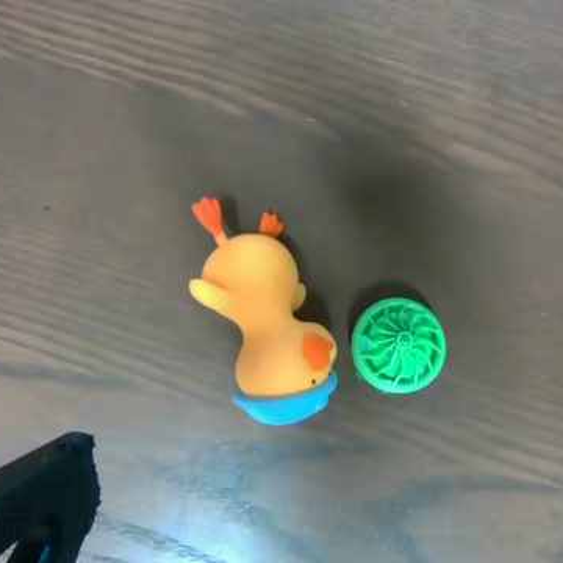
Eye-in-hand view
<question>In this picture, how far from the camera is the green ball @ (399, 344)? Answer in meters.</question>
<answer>0.271 m</answer>
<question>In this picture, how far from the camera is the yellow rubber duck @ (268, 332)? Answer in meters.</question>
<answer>0.251 m</answer>
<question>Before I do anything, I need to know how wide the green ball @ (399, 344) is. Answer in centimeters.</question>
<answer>5.2 cm</answer>
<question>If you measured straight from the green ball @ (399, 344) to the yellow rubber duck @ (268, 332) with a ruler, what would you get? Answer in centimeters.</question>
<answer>7.1 cm</answer>
